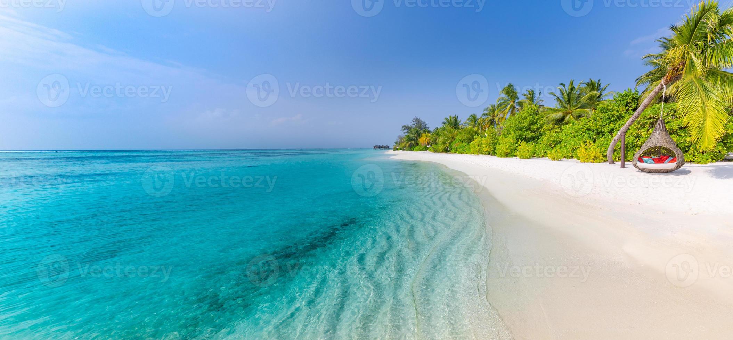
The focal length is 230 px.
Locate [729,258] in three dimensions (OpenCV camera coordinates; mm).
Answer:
(6578, 1618, 4242)

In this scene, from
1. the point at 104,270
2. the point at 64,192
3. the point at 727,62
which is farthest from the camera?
the point at 64,192

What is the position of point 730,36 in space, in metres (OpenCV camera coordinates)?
(11.93, -4.39, 7.66)

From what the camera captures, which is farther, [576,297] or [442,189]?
[442,189]

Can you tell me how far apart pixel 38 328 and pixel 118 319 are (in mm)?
966

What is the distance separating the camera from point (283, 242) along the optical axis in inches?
252

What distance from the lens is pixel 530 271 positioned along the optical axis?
4.35 m

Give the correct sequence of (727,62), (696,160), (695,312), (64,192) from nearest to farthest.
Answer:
(695,312) → (727,62) → (696,160) → (64,192)

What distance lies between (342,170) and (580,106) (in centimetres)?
3002

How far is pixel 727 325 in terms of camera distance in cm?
279

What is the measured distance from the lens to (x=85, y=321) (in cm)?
343

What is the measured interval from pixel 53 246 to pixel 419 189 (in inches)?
538

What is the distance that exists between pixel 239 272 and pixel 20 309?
9.99ft

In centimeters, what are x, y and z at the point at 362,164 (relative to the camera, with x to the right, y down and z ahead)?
(-64, -77, 3591)

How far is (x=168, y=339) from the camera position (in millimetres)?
3074

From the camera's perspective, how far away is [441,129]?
55.5 m

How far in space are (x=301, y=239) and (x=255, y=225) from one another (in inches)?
86.3

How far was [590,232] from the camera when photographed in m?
5.92

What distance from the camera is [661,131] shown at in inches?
397

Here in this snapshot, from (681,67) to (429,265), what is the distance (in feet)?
43.7

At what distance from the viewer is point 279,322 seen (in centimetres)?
339

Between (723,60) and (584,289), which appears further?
(723,60)
